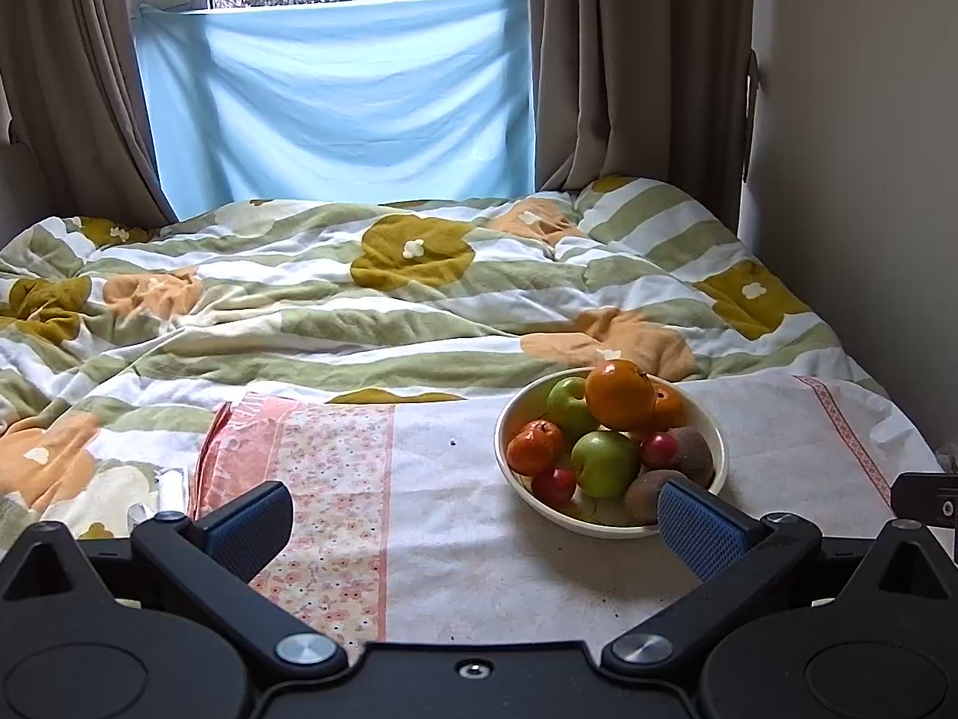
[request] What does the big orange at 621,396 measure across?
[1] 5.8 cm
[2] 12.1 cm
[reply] [1] 5.8 cm
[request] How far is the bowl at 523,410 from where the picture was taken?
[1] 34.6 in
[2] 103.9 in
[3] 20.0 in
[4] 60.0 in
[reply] [3] 20.0 in
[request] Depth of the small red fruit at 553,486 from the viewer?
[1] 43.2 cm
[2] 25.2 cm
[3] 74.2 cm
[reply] [1] 43.2 cm
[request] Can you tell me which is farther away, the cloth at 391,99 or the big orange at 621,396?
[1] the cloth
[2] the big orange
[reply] [1] the cloth
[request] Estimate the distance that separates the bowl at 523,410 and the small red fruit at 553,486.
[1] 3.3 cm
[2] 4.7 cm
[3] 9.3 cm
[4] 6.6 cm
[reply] [3] 9.3 cm
